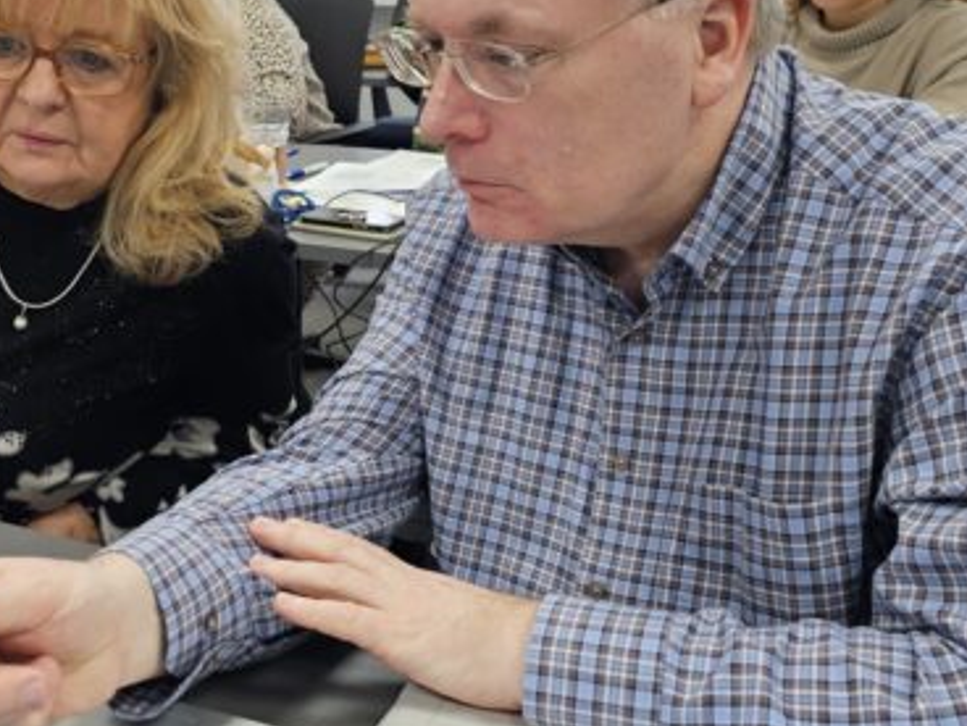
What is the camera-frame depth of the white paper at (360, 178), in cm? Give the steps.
Edge pixels: (301, 181), (441, 169)
Actual size across the line of sight ~ 26.8 cm
Size in the image = sqrt((441 - 301)**2 + (181 - 169)**2) = 141 px
Focal length ~ 1340 px
Distance from the camera = focal length * actual size / size in the image = 1340 * 26.8 / 141 = 254.7 cm
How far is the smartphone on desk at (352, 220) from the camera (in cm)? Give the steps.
Edge pixels: (303, 214), (403, 224)
Actual size across the line of sight ~ 16.6 cm
Size in the image = sqrt((403 - 303)**2 + (224 - 214)**2) = 100 px
Distance from the camera = focal length * actual size / size in the image = 1340 * 16.6 / 100 = 222.4 cm
